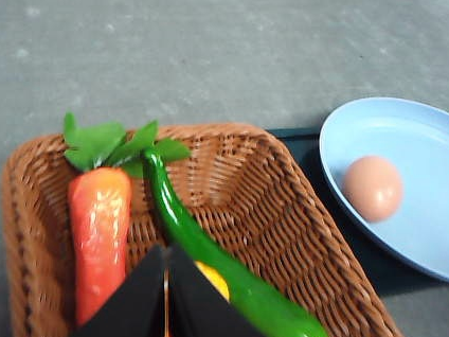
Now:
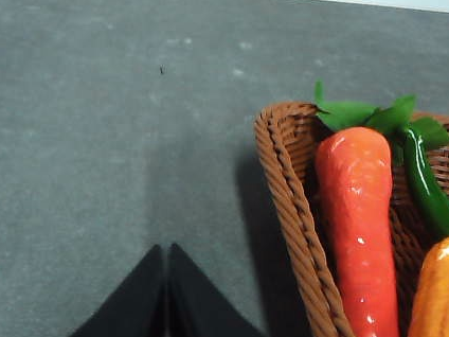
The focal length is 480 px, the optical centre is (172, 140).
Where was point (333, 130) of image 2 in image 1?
[79, 170]
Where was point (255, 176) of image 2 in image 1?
hidden
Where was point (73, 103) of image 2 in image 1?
out of view
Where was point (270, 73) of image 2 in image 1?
[57, 49]
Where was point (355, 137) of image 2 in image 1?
[93, 182]
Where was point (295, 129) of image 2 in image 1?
[51, 164]
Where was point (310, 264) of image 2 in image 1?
out of view
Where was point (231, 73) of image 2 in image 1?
[14, 55]
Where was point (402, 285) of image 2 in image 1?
hidden
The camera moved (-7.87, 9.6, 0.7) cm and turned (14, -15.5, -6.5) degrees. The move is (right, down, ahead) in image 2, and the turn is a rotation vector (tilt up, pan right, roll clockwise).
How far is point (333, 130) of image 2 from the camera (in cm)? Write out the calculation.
Match in image 1: (79, 170)
Lens distortion: small
Corrected for the turn = (79, 170) rotated by (-14, 15.5, 6.5) degrees = (200, 287)
Parallax in y = 287 - 130 = 157 px
Pixels from centre = 287 - 140 = 147 px
Depth = (focal length · move down - pixels from centre · move ahead) / parallax = (480 · 9.6 - 147 · 0.7) / 157 = (4608 - 102.9) / 157 = 4505.1 / 157 = 28.7 cm
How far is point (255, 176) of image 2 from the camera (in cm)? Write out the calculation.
Match in image 1: hidden, so can't triangulate
Depth ≈ 35.4 cm
